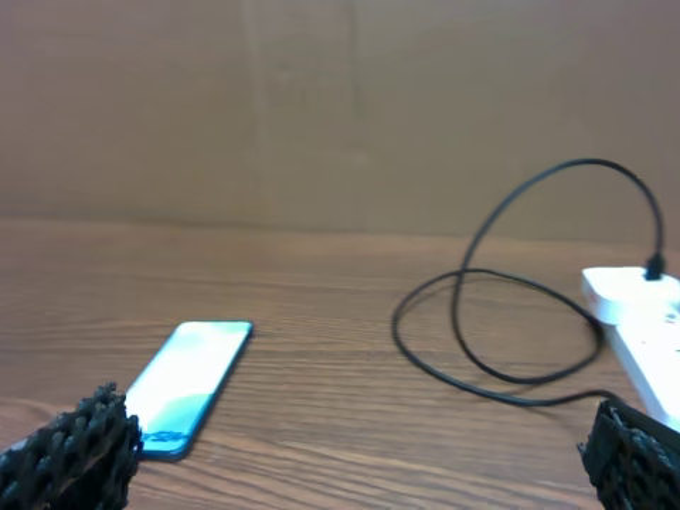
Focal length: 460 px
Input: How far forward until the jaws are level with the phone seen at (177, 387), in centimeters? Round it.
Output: 22 centimeters
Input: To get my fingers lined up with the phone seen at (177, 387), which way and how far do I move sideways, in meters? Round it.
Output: 0.16 meters left
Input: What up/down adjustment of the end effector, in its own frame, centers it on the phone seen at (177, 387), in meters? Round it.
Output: 0.18 meters down
